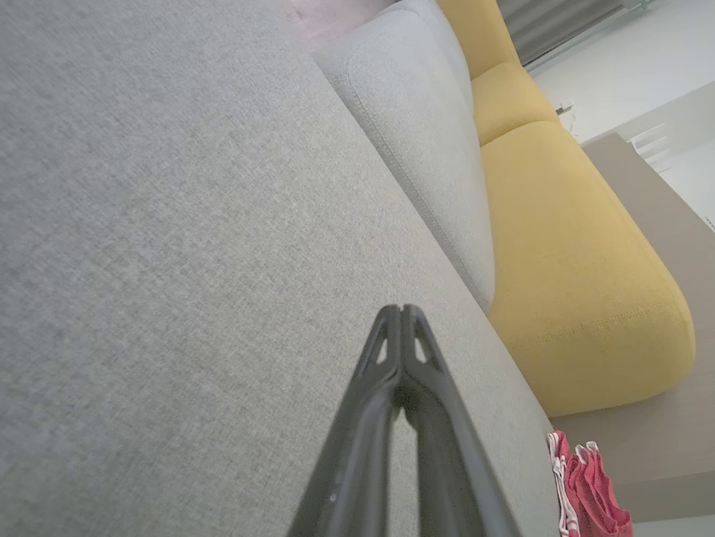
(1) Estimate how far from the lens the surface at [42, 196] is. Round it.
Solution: Close to 12 centimeters.
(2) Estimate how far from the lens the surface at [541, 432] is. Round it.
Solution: Close to 49 centimeters.
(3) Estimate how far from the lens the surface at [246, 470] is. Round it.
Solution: Close to 14 centimeters.
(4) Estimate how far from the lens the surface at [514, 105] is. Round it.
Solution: Close to 164 centimeters.
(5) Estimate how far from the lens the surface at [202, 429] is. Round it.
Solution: Close to 13 centimeters.
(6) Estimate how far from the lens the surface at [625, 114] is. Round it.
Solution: Close to 160 centimeters.
